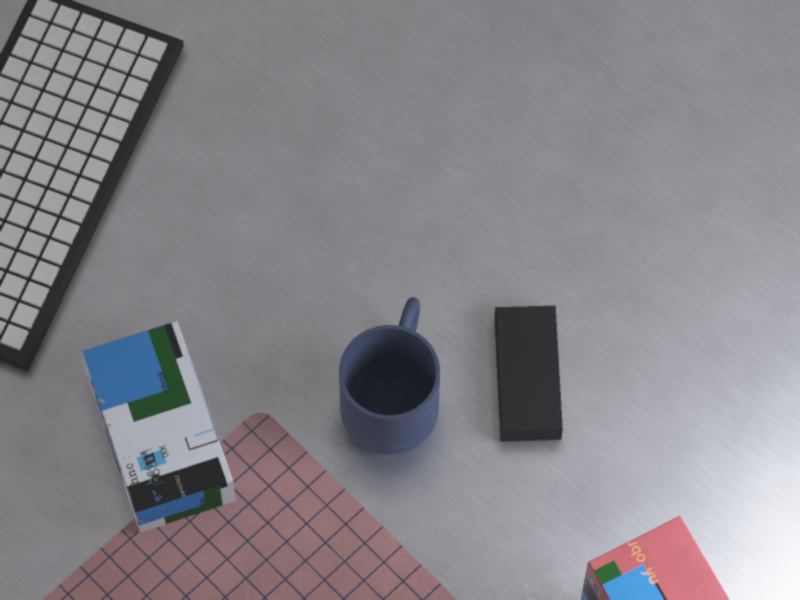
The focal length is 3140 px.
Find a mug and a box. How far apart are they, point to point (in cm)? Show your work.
Mug: pixel (390, 386), depth ≈ 239.1 cm
Box: pixel (528, 373), depth ≈ 237.5 cm
Difference in the image plane ≈ 10.5 cm
Depth difference = 239.1 − 237.5 = 1.6 cm
Straight-line distance = √(difference in the image plane² + depth difference²) = √(10.5² + 1.6²) = 10.6 cm
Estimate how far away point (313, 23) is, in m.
2.516
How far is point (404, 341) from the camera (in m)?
2.350
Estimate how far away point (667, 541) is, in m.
2.136
